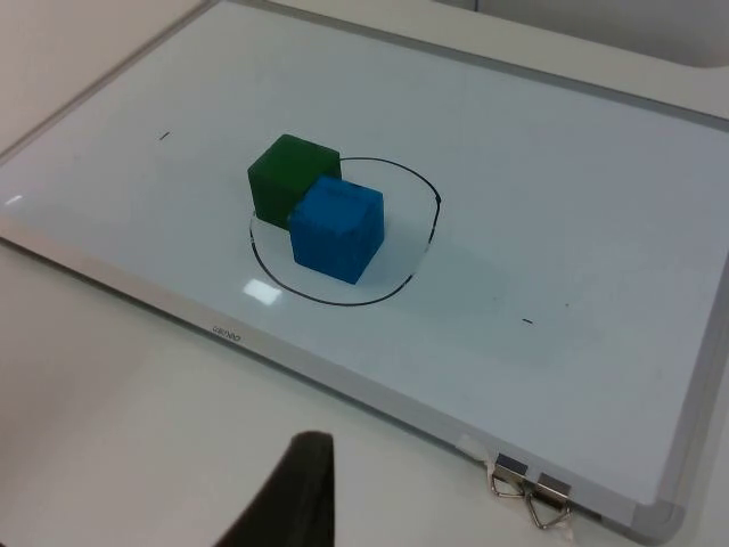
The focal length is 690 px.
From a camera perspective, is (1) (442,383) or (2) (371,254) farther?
(2) (371,254)

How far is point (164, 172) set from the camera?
590mm

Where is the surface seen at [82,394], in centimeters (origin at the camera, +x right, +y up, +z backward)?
(-18.1, -6.6, -45.1)

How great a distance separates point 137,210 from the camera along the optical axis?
561 millimetres

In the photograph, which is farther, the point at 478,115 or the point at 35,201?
the point at 478,115

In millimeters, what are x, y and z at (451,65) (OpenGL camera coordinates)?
(85, 218, -668)

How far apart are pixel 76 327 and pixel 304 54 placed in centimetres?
36.3

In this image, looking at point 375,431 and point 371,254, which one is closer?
point 375,431

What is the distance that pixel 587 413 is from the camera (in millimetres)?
424

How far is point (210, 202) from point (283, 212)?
3.11 inches

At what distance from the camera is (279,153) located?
515 millimetres

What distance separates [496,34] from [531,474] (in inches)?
19.20

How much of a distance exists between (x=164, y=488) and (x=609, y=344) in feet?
0.958

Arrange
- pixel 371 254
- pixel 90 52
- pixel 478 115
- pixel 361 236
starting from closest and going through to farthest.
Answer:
pixel 361 236 < pixel 371 254 < pixel 478 115 < pixel 90 52

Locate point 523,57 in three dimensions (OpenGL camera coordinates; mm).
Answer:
(157, 232, -688)

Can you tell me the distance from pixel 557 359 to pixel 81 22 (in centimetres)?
63.6

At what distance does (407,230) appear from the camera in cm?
53.0

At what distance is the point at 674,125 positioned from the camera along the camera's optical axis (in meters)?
0.597

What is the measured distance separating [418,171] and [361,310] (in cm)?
15.2

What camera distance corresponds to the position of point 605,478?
0.397m

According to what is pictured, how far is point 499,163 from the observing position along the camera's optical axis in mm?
575

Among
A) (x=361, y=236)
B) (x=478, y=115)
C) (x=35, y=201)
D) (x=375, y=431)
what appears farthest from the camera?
(x=478, y=115)

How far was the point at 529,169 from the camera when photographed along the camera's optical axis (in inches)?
22.40
